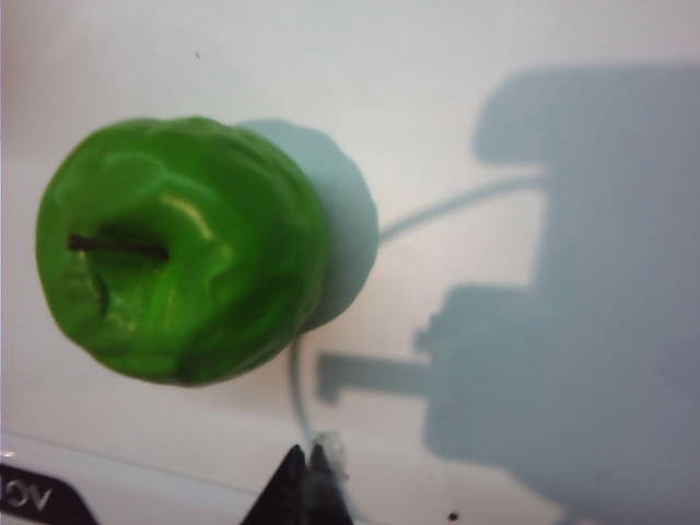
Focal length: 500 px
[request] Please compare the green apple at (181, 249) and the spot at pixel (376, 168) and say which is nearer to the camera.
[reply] the green apple at (181, 249)
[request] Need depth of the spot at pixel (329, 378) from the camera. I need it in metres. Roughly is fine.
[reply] 0.19 m
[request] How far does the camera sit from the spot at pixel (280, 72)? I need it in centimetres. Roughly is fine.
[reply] 18 cm
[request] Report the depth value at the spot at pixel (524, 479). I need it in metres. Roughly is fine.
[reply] 0.17 m
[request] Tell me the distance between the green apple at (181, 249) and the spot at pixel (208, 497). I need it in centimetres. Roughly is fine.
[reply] 14 cm
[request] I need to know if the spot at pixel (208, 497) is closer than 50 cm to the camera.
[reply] yes
